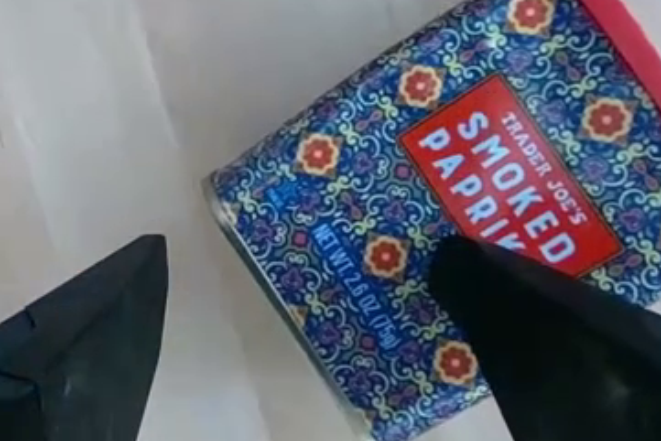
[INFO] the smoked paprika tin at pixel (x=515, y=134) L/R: right
